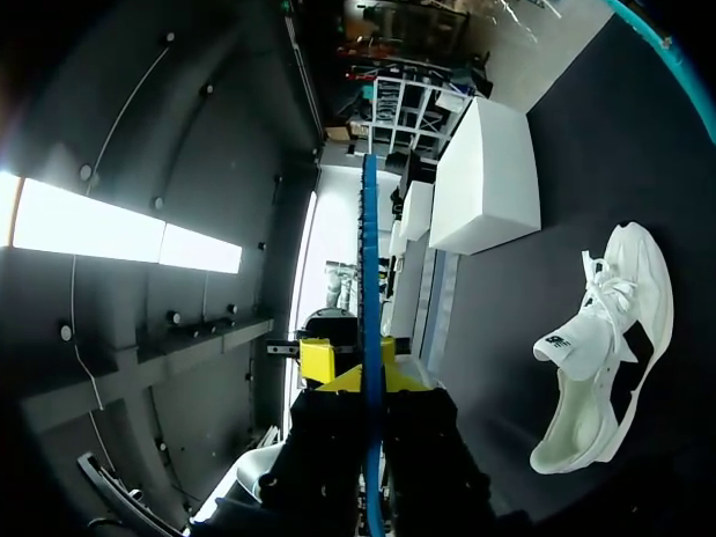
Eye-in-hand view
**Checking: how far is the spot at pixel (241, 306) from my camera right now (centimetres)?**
411 centimetres

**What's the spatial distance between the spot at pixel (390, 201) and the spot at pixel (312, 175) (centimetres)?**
179 centimetres

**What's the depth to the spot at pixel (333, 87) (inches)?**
104 inches

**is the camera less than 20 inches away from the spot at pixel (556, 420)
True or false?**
true

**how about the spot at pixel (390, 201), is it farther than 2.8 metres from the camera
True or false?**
true

